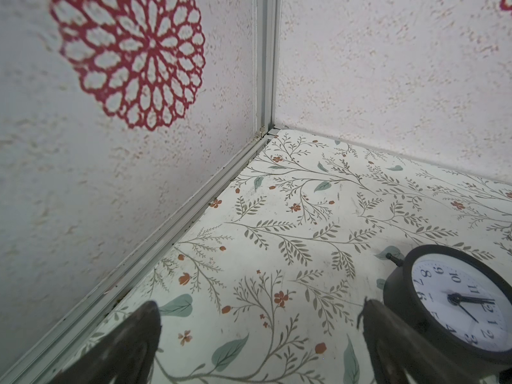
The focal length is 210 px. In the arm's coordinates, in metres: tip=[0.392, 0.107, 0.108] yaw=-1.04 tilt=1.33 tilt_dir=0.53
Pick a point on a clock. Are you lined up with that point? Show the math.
Clock: pixel (464, 306)
Where the gripper would land if lowered vertically: (263, 373)
Gap right in the picture: about 0.156 m
Gap up in the picture: about 0.031 m
Picture right, in the arm's axes = (cos(yaw), sin(yaw)) = (cos(-1.04), sin(-1.04)) = (0.506, -0.862)
Picture up, in the arm's axes = (-sin(yaw), cos(yaw)) = (0.862, 0.506)
Move = gap right * picture right + gap up * picture up = 0.156 * (0.506, -0.862) + 0.031 * (0.862, 0.506) = (0.106, -0.119) m
New position = tip + move = (0.392, 0.107) + (0.106, -0.119) = (0.498, -0.012) m
Length of the move = sqrt(0.106^2 + (-0.119)^2) = 0.159 m
Lined up (within 0.02 m)? 0.159 >= 0.02, so no
